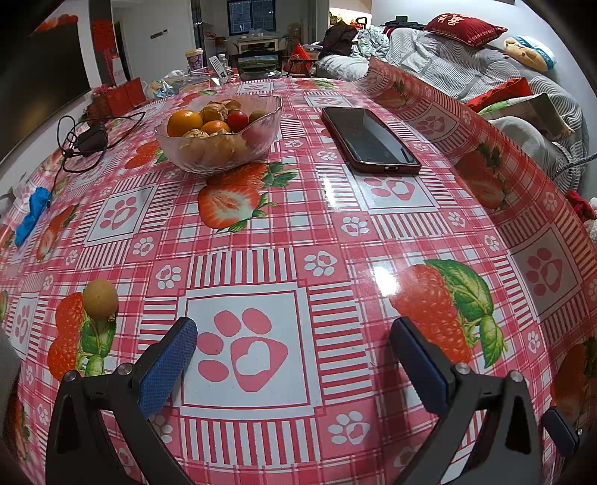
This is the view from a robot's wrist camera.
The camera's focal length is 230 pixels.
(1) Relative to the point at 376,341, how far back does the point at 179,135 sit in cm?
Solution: 7.5 cm
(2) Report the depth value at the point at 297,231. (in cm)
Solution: 15.1 cm
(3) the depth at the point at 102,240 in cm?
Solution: 15.1 cm
